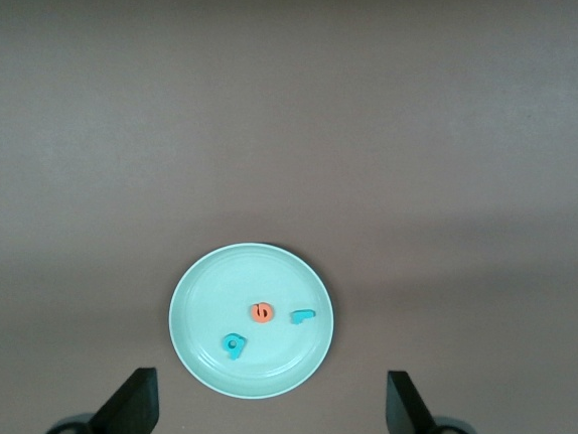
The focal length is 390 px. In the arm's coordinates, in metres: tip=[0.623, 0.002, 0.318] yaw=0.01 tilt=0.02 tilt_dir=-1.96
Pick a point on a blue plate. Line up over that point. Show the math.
Blue plate: at (244, 356)
Where the gripper would land: (292, 253)
Gap right in the image ≈ -0.063 m
Gap up in the image ≈ -0.137 m
Image right, in the arm's axes = (cos(yaw), sin(yaw)) = (cos(0.01), sin(0.01)) = (1.000, 0.010)
Image up, in the arm's axes = (-sin(yaw), cos(yaw)) = (-0.010, 1.000)
Move = gap right × image right + gap up × image up = -0.063 × (1.000, 0.010) + (-0.137) × (-0.010, 1.000) = (-0.062, -0.138) m
Target = tip + move = (0.623, 0.002) + (-0.062, -0.138) = (0.561, -0.136) m
Distance to move = √((-0.062)² + (-0.138)²) = 0.151 m
Already lined up (within 0.02 m)? 0.151 ≥ 0.02, so no
